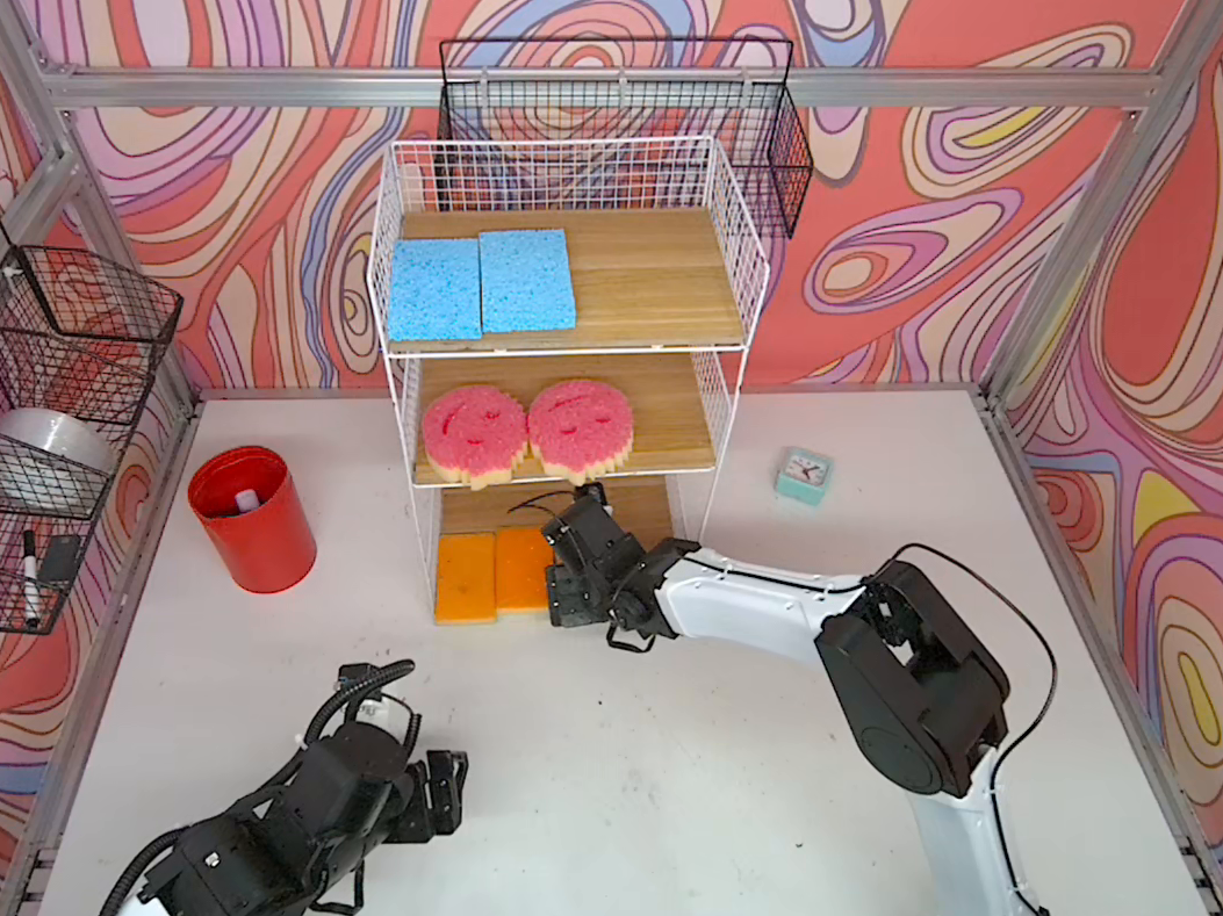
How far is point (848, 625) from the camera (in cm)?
54.8
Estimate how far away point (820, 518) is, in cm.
110.3
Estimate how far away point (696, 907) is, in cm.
80.1
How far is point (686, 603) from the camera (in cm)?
68.7
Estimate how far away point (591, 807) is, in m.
0.858
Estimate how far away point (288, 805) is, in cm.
58.2
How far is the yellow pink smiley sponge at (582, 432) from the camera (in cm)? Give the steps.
Endpoints: (529, 432), (634, 432)
True size ≈ 10.0 cm
Size in the image = 634 - 529 = 105 px
Focal length ≈ 850 px
Distance from the camera = focal length · true size / size in the image = 850 · 10.0 / 105 = 81.0 cm
